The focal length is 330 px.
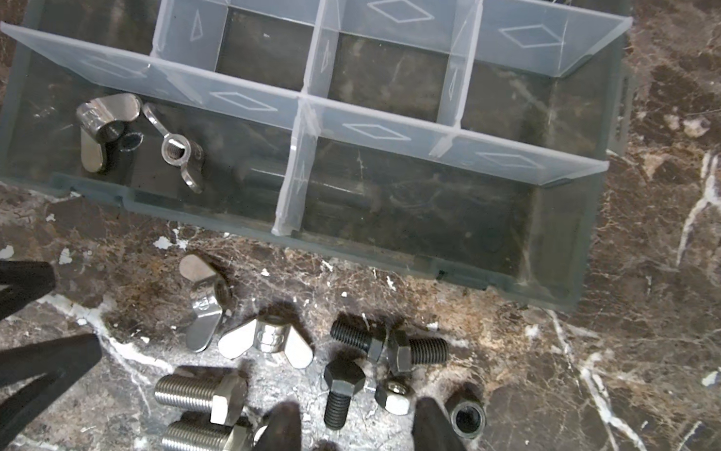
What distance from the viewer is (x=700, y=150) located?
21.2 cm

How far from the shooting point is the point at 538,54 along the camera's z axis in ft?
0.628

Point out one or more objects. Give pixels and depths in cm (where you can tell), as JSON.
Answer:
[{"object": "box", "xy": [396, 252]}, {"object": "black bolt", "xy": [339, 394], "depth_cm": 18.7}]

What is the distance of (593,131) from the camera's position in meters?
0.171

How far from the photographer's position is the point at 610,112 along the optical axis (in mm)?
163

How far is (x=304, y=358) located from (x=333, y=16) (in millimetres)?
183

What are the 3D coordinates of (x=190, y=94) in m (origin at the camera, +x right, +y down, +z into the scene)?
(-0.095, -0.068, 0.182)

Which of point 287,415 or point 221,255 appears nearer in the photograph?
point 287,415

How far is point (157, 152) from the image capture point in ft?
0.684

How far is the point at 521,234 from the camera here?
20.7cm

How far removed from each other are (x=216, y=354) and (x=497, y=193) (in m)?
0.201

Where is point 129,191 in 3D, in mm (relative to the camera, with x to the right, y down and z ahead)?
(-113, -15, 159)

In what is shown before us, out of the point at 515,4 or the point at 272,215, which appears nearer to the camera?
the point at 515,4

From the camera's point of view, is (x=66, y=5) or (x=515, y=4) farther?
(x=66, y=5)

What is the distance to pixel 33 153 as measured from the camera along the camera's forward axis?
17.5 centimetres

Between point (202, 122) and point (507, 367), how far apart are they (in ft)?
0.791

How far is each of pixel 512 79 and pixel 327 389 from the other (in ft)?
0.713

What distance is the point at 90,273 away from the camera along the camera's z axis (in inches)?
8.11
